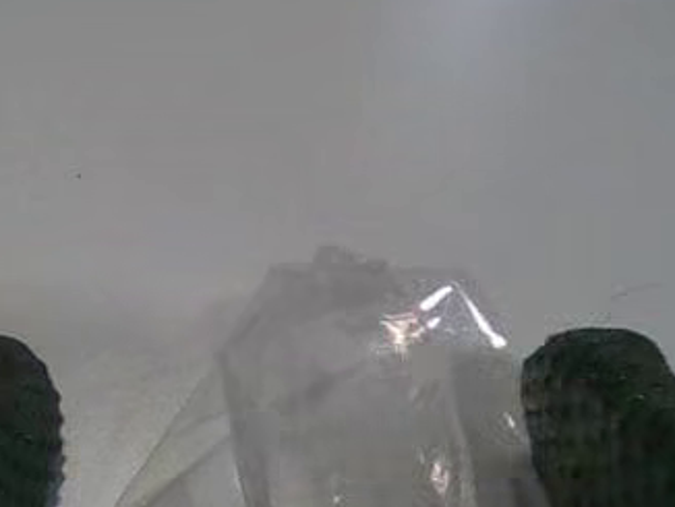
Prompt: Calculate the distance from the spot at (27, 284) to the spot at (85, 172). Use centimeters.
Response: 2.4 cm

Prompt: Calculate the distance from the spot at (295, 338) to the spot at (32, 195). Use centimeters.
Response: 5.5 cm

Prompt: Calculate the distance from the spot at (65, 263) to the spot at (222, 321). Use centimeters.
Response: 2.6 cm

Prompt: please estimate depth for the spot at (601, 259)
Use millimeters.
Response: 145 mm

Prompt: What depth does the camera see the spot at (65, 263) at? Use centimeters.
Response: 12.8 cm

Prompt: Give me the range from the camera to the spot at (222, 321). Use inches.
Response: 5.0 in

